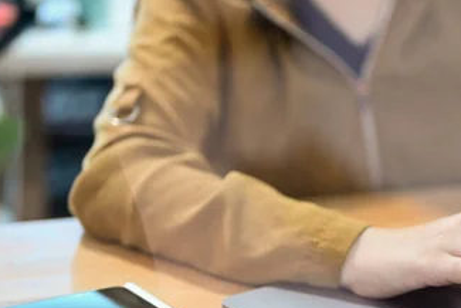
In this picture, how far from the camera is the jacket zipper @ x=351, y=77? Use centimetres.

Roughly 138.0cm from the viewpoint.

